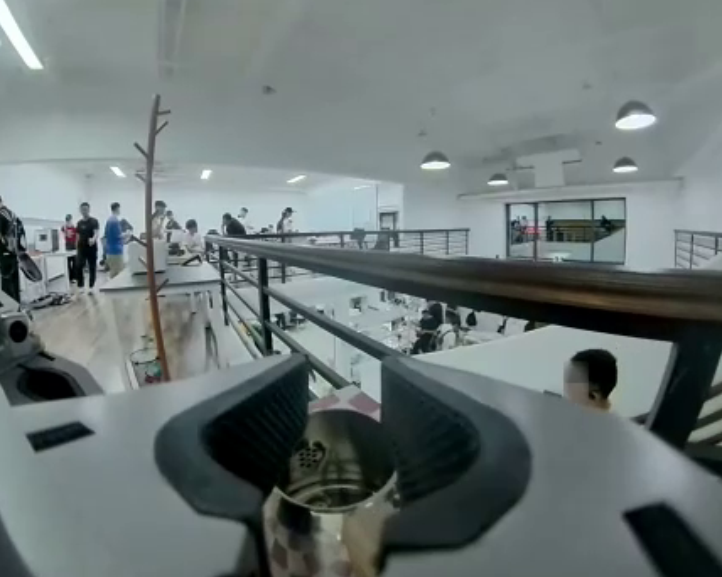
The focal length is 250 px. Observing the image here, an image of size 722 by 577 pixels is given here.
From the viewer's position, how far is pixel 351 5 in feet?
5.697

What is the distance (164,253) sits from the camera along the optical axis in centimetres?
184.0

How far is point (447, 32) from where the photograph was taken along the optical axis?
211.2 centimetres

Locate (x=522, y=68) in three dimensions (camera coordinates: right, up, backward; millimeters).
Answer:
(2527, 3136, -2554)

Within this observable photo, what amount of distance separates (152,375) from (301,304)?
57.37 inches

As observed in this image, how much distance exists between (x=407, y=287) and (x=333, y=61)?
3840mm

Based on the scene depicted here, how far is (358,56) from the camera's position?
258.2 cm

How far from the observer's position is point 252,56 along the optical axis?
92.20 inches

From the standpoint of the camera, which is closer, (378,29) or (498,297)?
(498,297)

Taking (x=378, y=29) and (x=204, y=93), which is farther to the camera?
(x=204, y=93)

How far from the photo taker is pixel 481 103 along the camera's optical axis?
3638 millimetres

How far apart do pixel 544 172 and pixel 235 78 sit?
22.247ft

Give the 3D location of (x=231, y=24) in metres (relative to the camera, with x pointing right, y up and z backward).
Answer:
(-1.519, 3.023, -1.744)

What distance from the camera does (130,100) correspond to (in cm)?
238.6

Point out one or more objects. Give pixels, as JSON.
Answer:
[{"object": "kettle", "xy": [323, 527]}]

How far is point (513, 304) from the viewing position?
1.150 ft

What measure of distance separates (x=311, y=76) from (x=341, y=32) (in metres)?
0.941
